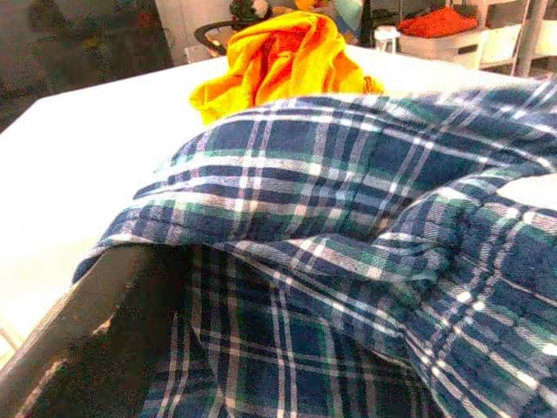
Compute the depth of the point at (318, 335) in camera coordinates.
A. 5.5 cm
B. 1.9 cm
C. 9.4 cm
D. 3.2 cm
C.
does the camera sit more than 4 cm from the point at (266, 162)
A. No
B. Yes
B.
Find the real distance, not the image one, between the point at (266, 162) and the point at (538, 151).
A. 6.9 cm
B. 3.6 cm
A.
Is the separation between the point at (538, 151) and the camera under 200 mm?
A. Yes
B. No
A.
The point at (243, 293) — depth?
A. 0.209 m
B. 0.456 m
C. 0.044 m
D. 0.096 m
D.
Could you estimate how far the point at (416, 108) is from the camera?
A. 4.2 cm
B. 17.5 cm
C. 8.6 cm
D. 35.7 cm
C.
